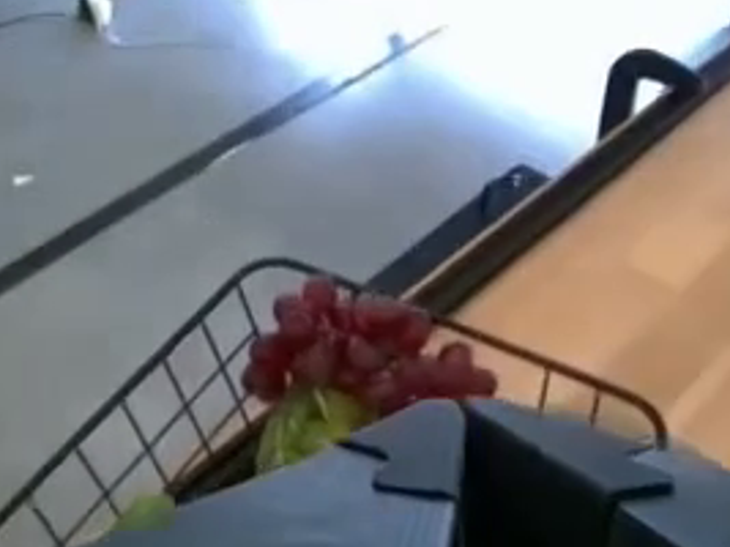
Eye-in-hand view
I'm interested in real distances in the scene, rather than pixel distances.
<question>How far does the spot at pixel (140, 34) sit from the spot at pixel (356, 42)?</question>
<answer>Approx. 0.66 metres.</answer>
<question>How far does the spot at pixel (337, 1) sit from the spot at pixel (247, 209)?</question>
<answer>Approx. 1.04 metres.</answer>
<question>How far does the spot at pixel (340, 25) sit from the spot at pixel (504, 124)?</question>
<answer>Approx. 0.70 metres.</answer>
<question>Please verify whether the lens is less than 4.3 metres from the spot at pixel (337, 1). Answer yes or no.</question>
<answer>Yes.</answer>
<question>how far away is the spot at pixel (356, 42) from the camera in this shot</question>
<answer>Approx. 2.60 metres.</answer>
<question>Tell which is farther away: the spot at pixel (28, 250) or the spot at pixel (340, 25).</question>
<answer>The spot at pixel (340, 25).</answer>
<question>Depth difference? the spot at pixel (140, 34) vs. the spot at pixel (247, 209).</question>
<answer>Approx. 0.64 metres.</answer>
